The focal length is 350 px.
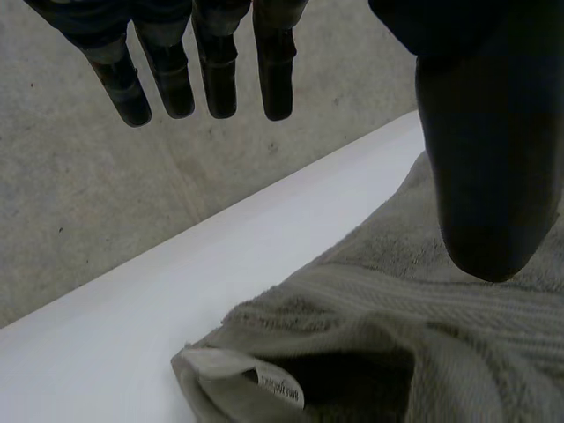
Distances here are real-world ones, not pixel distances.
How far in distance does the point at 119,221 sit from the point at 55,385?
35.5 centimetres

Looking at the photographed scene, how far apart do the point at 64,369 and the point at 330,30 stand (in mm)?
796

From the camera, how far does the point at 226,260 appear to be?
1.381ft

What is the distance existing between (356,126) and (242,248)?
528 mm

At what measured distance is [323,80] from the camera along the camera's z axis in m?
0.788

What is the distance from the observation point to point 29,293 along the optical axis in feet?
1.812

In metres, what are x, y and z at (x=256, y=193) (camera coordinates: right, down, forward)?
(-0.056, -0.044, 0.722)

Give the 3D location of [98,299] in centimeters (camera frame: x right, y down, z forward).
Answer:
(-25.4, 11.7, 47.2)

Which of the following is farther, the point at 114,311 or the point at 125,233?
the point at 125,233

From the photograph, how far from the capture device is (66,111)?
0.555m

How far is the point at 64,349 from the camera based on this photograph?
0.352 metres

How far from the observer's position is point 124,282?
0.496m

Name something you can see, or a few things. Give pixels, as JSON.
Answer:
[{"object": "towel", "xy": [424, 345]}]

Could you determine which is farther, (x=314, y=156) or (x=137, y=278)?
(x=314, y=156)

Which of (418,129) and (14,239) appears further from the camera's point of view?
(418,129)

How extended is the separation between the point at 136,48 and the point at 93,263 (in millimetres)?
378

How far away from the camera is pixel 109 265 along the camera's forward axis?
0.604 m

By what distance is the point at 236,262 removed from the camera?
1.336ft
